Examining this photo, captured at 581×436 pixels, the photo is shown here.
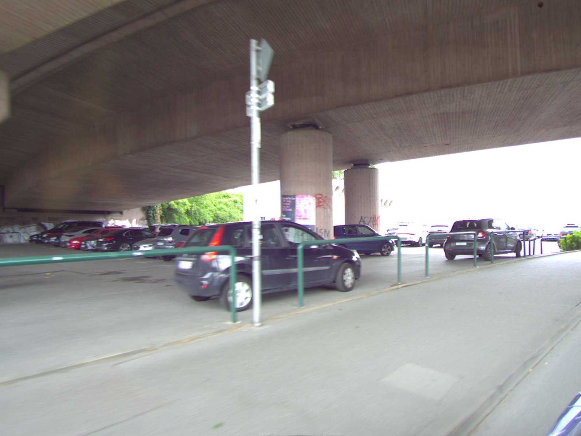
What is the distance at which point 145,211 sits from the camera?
4568 cm

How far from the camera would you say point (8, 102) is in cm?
739

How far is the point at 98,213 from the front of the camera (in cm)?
4183

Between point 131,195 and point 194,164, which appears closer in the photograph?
point 194,164

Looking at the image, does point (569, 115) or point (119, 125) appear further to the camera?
point (119, 125)

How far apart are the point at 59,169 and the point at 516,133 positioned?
933 inches

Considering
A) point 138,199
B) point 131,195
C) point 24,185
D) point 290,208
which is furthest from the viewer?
point 138,199

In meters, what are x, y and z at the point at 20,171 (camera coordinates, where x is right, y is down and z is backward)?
(-19.62, -3.28, -26.79)

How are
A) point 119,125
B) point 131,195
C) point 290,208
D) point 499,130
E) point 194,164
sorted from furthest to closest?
point 131,195 → point 194,164 → point 119,125 → point 499,130 → point 290,208

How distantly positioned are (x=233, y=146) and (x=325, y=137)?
5.15 m

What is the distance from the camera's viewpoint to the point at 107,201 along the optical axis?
32805 mm

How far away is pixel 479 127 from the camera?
1449cm

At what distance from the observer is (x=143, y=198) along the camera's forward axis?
102ft

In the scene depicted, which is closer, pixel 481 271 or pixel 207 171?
pixel 481 271

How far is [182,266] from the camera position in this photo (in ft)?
20.3

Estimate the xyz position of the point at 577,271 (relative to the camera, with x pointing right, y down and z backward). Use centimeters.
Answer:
(756, 134, -925)

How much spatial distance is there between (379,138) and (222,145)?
6.92 metres

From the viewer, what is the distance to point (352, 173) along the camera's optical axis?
62.4 ft

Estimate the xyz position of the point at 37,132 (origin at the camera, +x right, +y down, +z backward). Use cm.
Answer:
(-1365, -445, -1985)

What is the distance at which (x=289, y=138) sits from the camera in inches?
498

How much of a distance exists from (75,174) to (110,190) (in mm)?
5659

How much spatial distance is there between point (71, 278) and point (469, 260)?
13205 mm

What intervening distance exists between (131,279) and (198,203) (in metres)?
48.0
